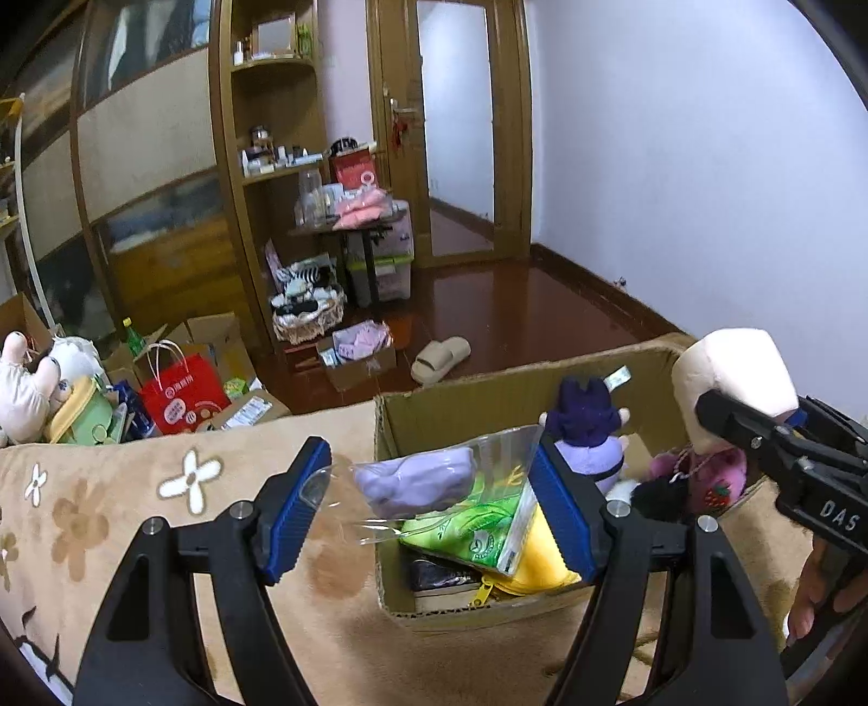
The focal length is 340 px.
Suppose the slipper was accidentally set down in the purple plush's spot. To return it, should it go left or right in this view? left
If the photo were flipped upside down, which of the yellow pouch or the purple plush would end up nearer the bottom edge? the purple plush
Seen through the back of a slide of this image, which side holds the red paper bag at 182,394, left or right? right
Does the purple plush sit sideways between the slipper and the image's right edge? yes
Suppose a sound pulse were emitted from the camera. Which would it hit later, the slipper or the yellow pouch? the slipper
